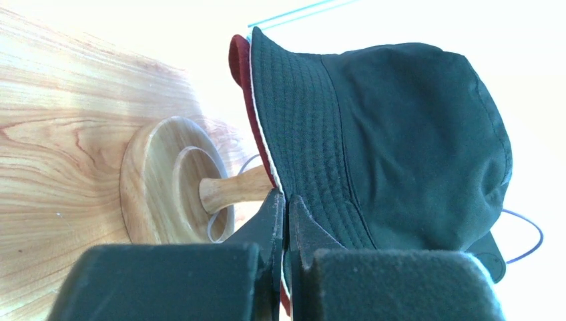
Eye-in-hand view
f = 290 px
Check which of the surface at 161,222 and the surface at 281,150 is farther from the camera.
[A] the surface at 161,222 [B] the surface at 281,150
Answer:
A
What's the as-the-crow-flies distance from the surface at 370,201 to the surface at 48,53?
[A] 10.8 centimeters [B] 21.6 centimeters
Answer:
B
For this photo, is the surface at 35,253 or the surface at 48,53 closer to the camera?
[A] the surface at 35,253 [B] the surface at 48,53
Answer:
A
Report the point-to-point distance between the surface at 486,129 and the surface at 40,74.
[A] 17.4 centimeters [B] 27.4 centimeters
Answer:
B
depth of the surface at 40,74
[A] 55.3 centimeters [B] 9.0 centimeters [C] 16.5 centimeters [D] 30.2 centimeters
Answer:
C
What's the camera's distance to the surface at 370,201?
[A] 17.7 centimeters [B] 35.1 centimeters
Answer:
A
Tell me the distance from the camera to the surface at 486,129.
[A] 11.6 centimeters [B] 4.6 centimeters [C] 18.4 centimeters [D] 7.3 centimeters
Answer:
C
If I drew a straight line from the surface at 281,150 to the surface at 161,222, how long would it be?
[A] 8.1 centimeters [B] 11.3 centimeters
Answer:
B
